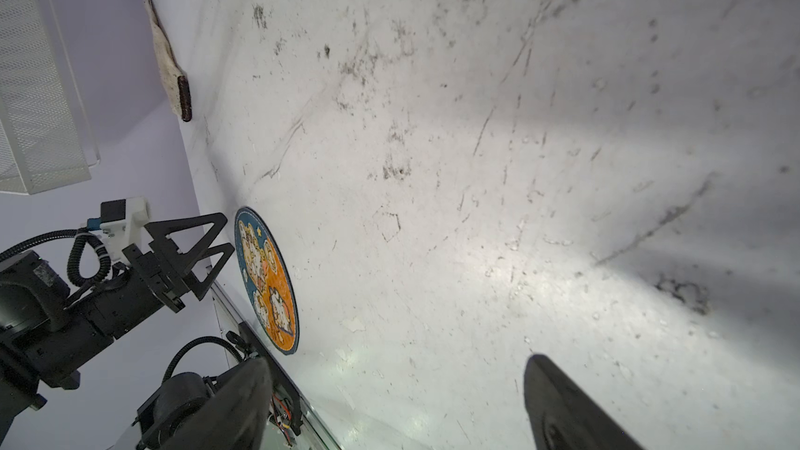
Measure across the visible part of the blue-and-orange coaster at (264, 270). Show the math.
Real span ≈ 17.8 cm
Opposite edges: (244, 207), (289, 353)
Apparent span = √((289 - 244)² + (353 - 207)²) = 153 px
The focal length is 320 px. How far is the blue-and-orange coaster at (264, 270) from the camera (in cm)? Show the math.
Distance from the camera = focal length × real span / apparent span = 320 × 17.8 / 153 = 37.2 cm
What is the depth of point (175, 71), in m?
0.465
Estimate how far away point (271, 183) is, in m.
0.316
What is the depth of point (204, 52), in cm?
37.4
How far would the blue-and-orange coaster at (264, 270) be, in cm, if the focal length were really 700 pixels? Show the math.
Distance from the camera = focal length × real span / apparent span = 700 × 17.8 / 153 = 81.4 cm
